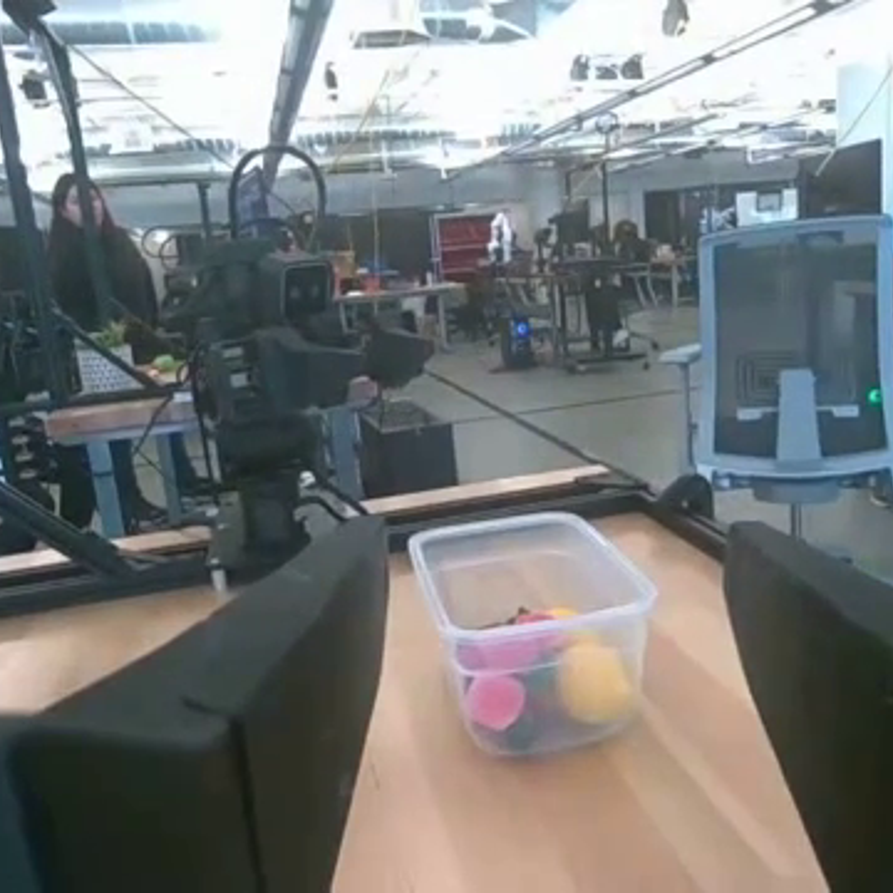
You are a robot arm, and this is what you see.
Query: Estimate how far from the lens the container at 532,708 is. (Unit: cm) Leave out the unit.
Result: 43.1
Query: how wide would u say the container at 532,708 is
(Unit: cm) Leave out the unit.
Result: 12.1
